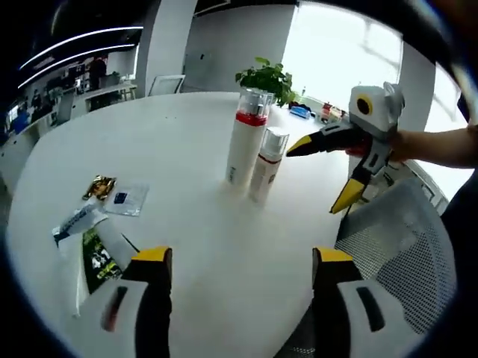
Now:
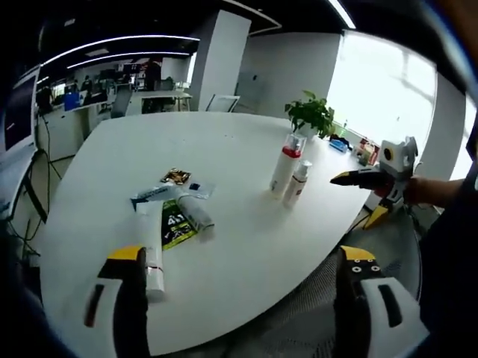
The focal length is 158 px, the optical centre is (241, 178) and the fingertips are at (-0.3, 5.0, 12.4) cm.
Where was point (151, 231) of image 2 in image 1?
[71, 286]
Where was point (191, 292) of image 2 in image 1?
out of view
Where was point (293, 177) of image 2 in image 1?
[260, 157]
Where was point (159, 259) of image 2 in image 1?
out of view
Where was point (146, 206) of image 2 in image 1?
[66, 244]
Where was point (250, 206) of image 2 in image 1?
[203, 211]
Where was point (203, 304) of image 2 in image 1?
out of view
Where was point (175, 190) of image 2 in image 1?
[93, 212]
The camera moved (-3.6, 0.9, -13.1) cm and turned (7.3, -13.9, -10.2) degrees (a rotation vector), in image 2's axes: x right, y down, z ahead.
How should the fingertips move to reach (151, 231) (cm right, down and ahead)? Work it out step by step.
Match in image 1: (71, 286)
Lens distortion: too large to triangulate
Depth ≈ 22.1 cm
Right of the camera ≈ -15.1 cm
Down from the camera ≈ 8.8 cm
From the fingertips = (right, down, depth) − fingertips = (-15.1, 8.8, 22.1) − (-0.3, 5.0, 12.4) = (-14.8, 3.8, 9.7) cm
Between the fingers? no
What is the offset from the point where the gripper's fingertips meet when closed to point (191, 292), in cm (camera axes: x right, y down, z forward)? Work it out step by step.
Match in image 1: out of view, so can't triangulate
Depth ≈ 17.3 cm
Right of the camera ≈ -7.2 cm
Down from the camera ≈ 16.3 cm
From the fingertips = (right, down, depth) − fingertips = (-7.2, 16.3, 17.3) − (-0.3, 5.0, 12.4) = (-6.9, 11.3, 4.9) cm
Between the fingers? no
